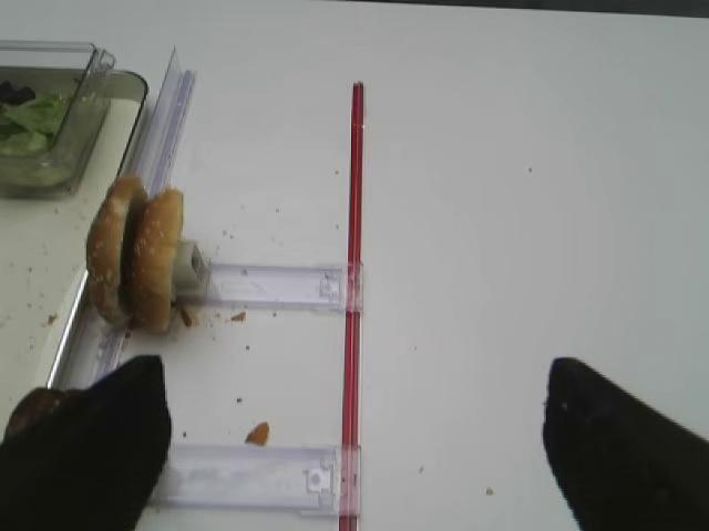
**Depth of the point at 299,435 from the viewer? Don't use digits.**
Fourteen inches.

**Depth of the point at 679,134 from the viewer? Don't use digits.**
Twenty inches.

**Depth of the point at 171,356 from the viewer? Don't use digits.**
Fifteen inches.

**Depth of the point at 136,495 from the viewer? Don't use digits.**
Four inches.

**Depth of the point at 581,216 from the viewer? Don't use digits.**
Eighteen inches.

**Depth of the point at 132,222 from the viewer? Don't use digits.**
Thirteen inches.

